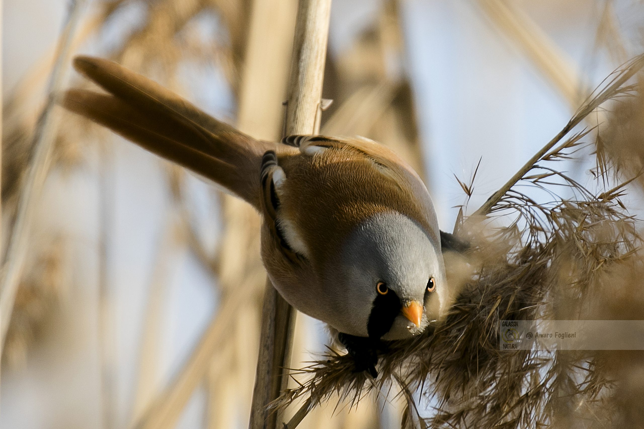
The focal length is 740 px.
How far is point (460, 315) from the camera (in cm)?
17.9
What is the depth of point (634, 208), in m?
0.166
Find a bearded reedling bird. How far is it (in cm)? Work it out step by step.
Location: (305, 208)
Endpoints: (79, 56), (443, 307)
Apparent size = sqrt((443 - 79)**2 + (307 - 56)**2) = 442 px
Real size ~ 12.5 cm
Distance = focal length * real size / apparent size = 740 * 12.5 / 442 = 20.9 cm
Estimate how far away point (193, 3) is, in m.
0.292
